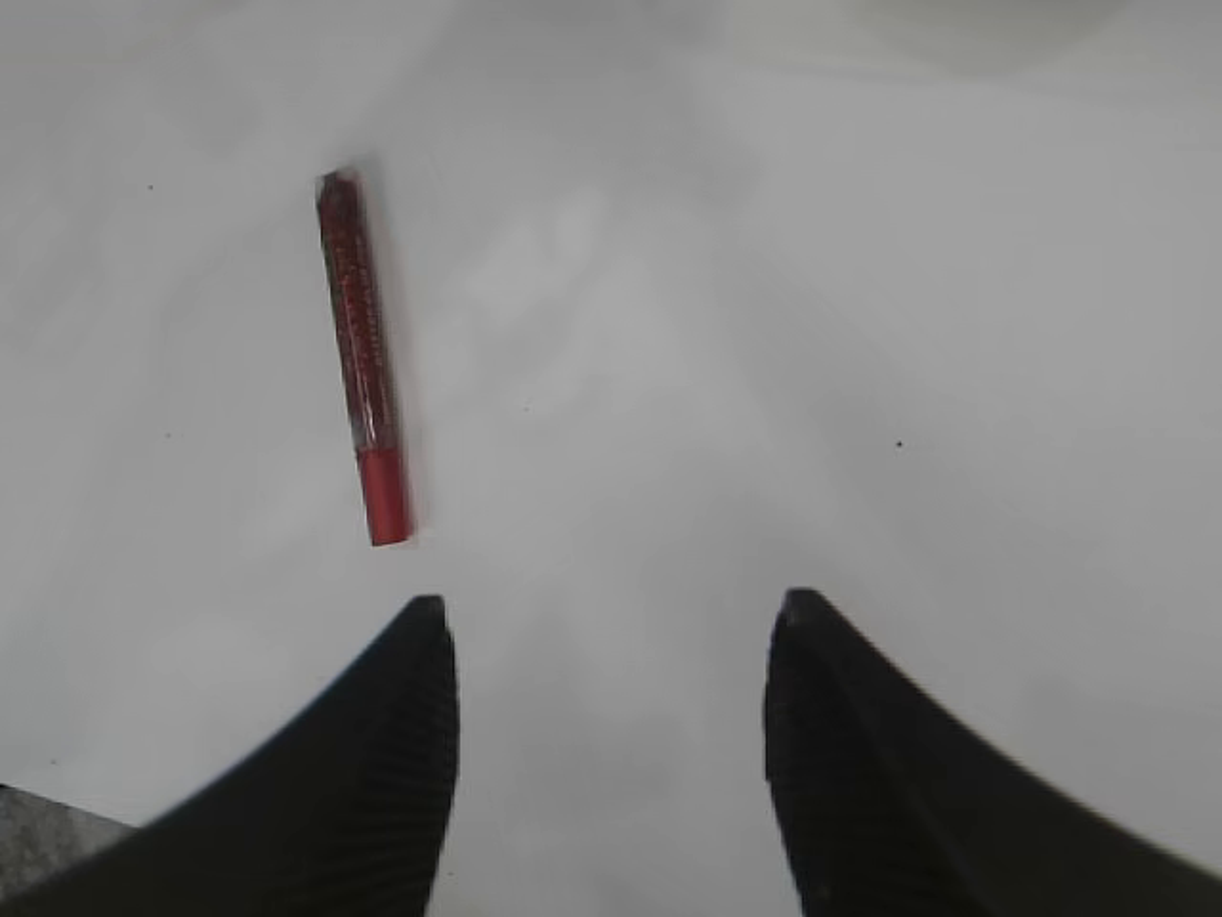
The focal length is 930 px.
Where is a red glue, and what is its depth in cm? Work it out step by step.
Position in the image: (363, 379)
Endpoints: (335, 170), (394, 543)
Apparent size = sqrt((394 - 335)^2 + (543 - 170)^2) = 378 px
Actual size ≈ 13.0 cm
Distance from the camera = focal length * actual size / apparent size = 930 * 13.0 / 378 = 32.0 cm
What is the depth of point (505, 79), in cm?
32.3
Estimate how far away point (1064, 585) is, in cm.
28.7
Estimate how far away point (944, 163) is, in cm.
29.3
